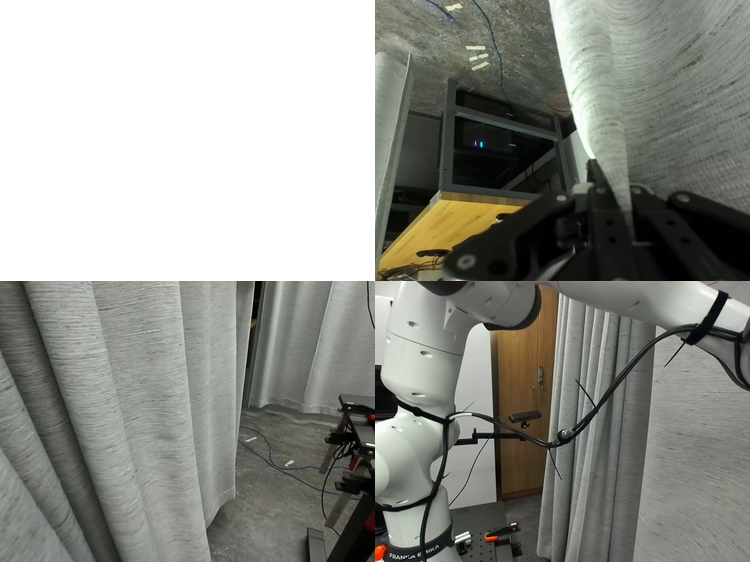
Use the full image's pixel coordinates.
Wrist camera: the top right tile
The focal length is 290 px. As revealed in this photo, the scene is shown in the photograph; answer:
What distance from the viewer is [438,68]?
5.774ft

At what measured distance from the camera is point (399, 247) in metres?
2.219

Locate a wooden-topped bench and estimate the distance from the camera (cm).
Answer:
(471, 218), 178.7 cm

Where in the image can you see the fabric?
(694, 101)

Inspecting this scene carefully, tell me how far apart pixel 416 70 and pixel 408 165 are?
1405mm

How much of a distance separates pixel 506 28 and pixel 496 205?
98.0 cm

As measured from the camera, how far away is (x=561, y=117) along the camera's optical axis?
2354 millimetres

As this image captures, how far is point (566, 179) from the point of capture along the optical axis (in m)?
2.105

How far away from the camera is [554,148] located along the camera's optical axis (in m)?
2.257

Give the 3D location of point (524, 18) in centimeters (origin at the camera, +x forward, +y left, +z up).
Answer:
(149.0, 19.8, 63.5)

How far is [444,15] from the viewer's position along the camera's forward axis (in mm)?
1433

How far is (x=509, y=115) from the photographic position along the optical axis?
2.124m

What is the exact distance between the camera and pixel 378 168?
1223 mm

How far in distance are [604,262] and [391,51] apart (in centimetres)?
190.6

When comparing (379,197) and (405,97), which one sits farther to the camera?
(405,97)

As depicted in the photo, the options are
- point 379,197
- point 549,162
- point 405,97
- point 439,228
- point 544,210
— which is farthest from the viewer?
point 549,162

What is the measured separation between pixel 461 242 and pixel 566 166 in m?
1.089

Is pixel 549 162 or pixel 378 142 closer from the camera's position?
pixel 378 142

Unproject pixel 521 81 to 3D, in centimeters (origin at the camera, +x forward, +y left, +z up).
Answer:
(191.0, 27.5, 39.9)
